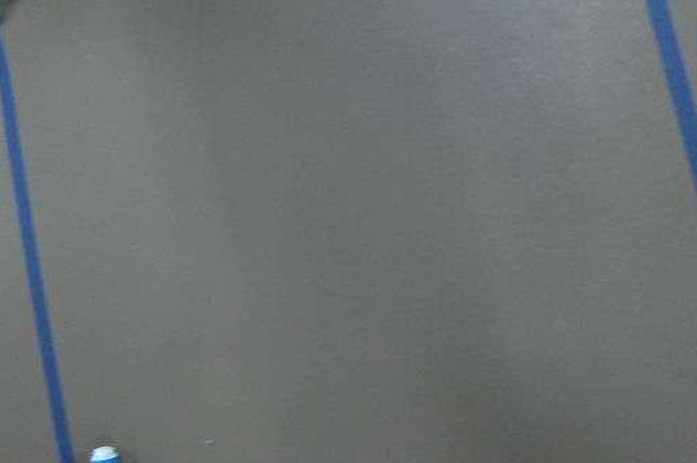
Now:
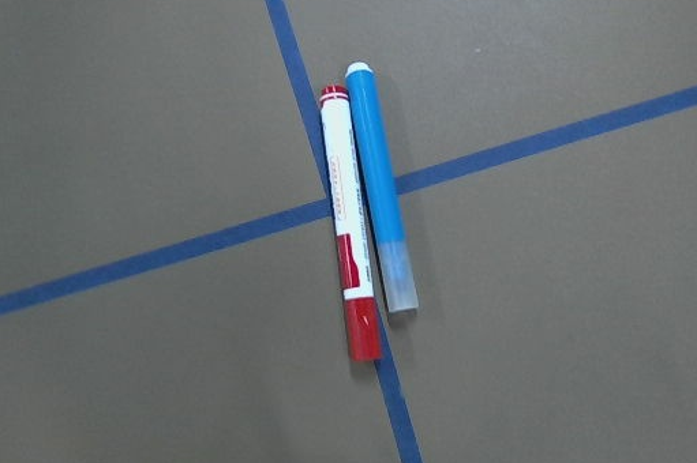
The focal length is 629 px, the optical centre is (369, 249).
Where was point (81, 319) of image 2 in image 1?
out of view
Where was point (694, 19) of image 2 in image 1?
[585, 261]
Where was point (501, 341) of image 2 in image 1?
out of view
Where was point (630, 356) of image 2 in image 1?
out of view
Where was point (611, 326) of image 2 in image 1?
out of view
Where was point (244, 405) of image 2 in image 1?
out of view
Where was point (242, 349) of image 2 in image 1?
out of view
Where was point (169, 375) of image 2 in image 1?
out of view
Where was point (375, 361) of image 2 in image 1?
out of view
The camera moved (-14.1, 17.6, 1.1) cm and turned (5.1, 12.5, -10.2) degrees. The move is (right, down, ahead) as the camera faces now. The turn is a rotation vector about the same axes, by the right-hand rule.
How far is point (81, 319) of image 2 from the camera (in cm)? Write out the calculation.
Same point in image 1: out of view, so can't triangulate
Depth ≈ 33.5 cm
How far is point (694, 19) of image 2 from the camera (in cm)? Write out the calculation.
Same point in image 1: (585, 261)
Lens distortion: small
Without the rotation = (585, 261) rotated by (-5.1, -12.5, 10.2) degrees = (432, 340)
Disparity in y = 340 − 19 = 321 px
Pixels from centre = 340 − 249 = 91 px
Depth = (focal length × move down − pixels from centre × move ahead) / disparity = (629 × 17.6 − 91 × 1.1) / 321 = (11070.4 − 100.1) / 321 = 10970.3 / 321 = 34.2 cm
